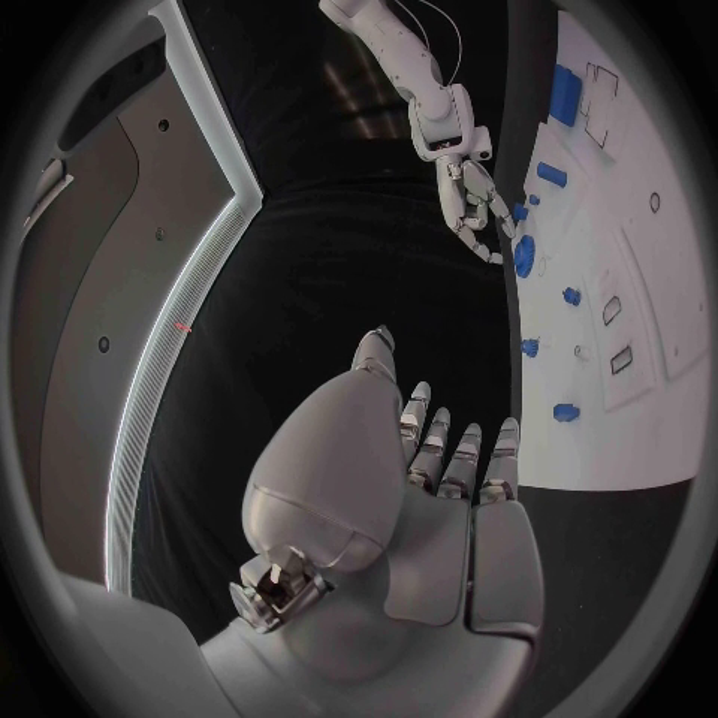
please estimate depth for the spot at pixel (268, 401)
No need to be exact. Answer in a sentence.

The scene depth at the spot at pixel (268, 401) is 680 millimetres.

closest to cam between the spot at pixel (319, 304) and the spot at pixel (522, 470)? Answer in a sentence.

Between the spot at pixel (522, 470) and the spot at pixel (319, 304), the nearer to the camera turns out to be the spot at pixel (522, 470).

Need the farther of the spot at pixel (189, 322) and the spot at pixel (509, 171) from the camera. Answer in a sentence.

Out of the spot at pixel (189, 322) and the spot at pixel (509, 171), the one further from the camera is the spot at pixel (189, 322).

Along the viewing direction, how far away is the spot at pixel (389, 141)? No need to be exact. Answer in a sentence.

From where the picture was taken, the spot at pixel (389, 141) is about 1019 millimetres away.

Let me know the depth of the spot at pixel (325, 286). No need to be exact. Answer in a sentence.

From the lens, the spot at pixel (325, 286) is about 841 millimetres away.

Estimate the real-world distance between the spot at pixel (319, 304) and the spot at pixel (389, 141). No need to be exact. Answer in a sentence.

The Euclidean distance from the spot at pixel (319, 304) to the spot at pixel (389, 141) measures 1052 millimetres.

